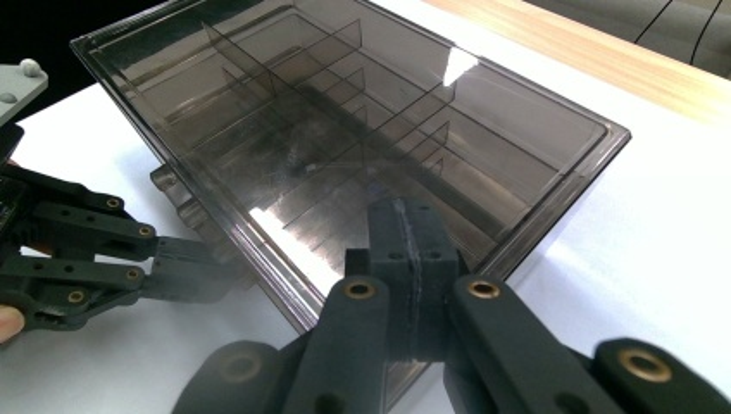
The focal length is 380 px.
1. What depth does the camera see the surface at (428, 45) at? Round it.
7 inches.
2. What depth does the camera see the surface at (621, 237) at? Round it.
9 inches.
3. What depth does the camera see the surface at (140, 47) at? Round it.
8 inches.
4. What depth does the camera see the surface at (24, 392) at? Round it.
8 inches.
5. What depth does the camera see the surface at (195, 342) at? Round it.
8 inches.
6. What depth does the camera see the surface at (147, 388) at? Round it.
8 inches.
